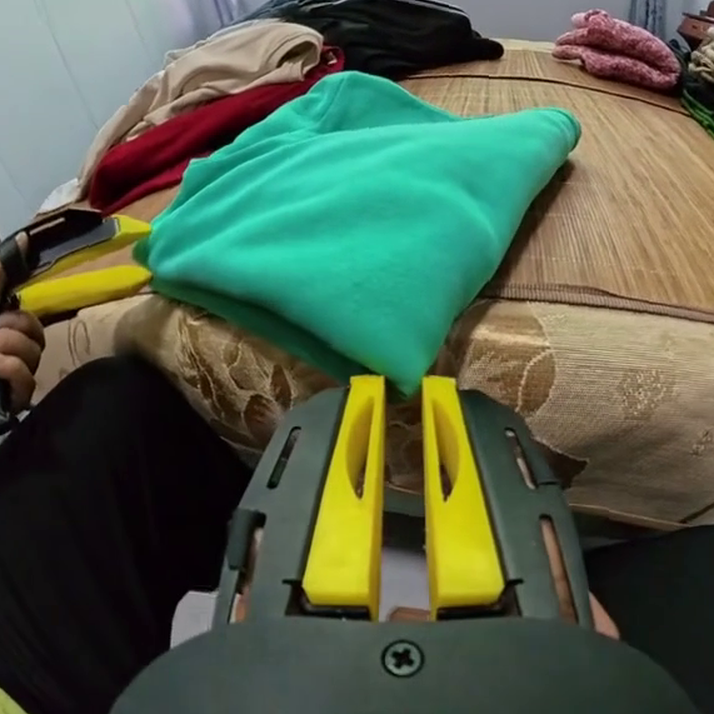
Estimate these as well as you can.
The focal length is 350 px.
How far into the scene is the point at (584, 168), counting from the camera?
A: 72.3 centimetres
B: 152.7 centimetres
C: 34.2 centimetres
C
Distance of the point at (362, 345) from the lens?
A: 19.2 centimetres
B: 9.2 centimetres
A
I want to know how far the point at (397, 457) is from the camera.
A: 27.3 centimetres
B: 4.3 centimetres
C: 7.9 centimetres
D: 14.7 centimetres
A
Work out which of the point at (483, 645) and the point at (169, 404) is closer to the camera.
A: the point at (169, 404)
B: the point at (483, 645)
B
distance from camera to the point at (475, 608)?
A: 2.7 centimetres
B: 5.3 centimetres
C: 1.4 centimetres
B
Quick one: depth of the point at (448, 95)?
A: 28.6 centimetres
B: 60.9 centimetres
B
